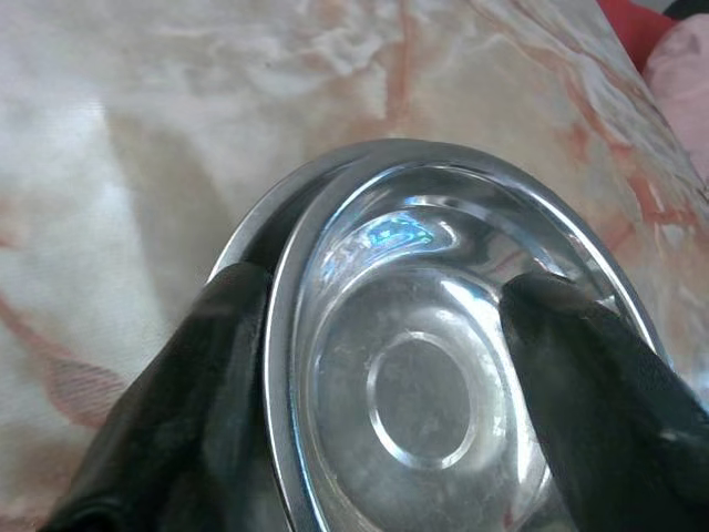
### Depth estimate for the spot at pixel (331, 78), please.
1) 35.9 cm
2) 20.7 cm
2

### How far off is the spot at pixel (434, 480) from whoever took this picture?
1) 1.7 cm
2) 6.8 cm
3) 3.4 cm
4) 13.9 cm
4

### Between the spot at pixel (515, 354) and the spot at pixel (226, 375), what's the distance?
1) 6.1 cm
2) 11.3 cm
1

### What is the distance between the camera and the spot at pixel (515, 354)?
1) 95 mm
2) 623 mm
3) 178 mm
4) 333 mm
1

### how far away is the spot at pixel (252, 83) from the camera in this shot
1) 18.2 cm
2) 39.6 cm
1

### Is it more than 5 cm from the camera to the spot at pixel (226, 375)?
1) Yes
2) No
1

